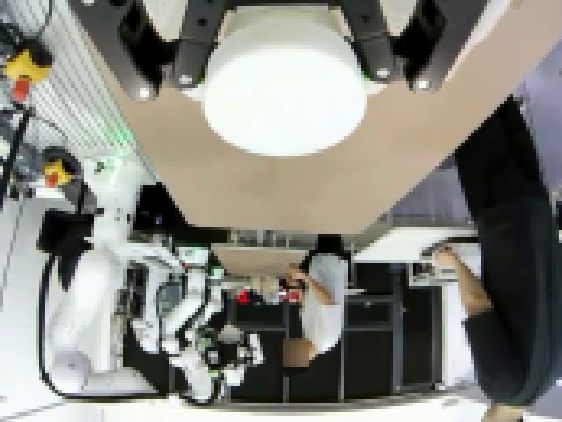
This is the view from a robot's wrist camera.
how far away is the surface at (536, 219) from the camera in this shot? 77.7 cm.
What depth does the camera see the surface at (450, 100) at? 40.7 cm.
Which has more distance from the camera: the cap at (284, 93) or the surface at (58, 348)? The surface at (58, 348).
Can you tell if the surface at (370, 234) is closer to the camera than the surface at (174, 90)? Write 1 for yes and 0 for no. 0
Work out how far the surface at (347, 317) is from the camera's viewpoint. 467.6 cm.
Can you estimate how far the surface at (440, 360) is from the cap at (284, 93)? 570.9 cm.
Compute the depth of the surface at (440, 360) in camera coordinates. 442.0 cm.
